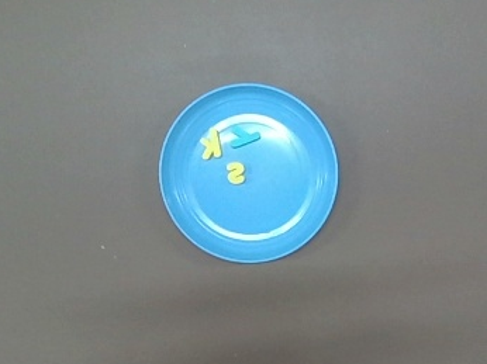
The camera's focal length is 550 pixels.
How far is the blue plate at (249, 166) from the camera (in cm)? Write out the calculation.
Actual span ~ 19.8 cm
Opposite edges: (159, 173), (337, 173)
Apparent span = 337 - 159 = 178 px
Distance from the camera = focal length * actual span / apparent span = 550 * 19.8 / 178 = 61.2 cm
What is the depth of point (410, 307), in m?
0.67
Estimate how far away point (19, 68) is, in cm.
59.5
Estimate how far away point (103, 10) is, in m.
0.59
